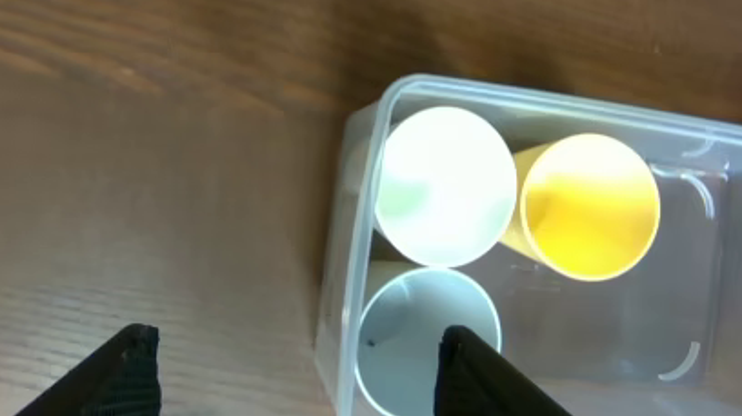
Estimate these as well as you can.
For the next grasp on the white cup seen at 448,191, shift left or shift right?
right
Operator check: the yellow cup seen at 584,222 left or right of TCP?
right
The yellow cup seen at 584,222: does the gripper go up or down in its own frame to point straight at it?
down
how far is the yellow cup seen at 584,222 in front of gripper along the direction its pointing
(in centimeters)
roughly 21.2 cm
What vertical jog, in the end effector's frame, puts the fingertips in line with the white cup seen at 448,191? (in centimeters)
7.9 cm down
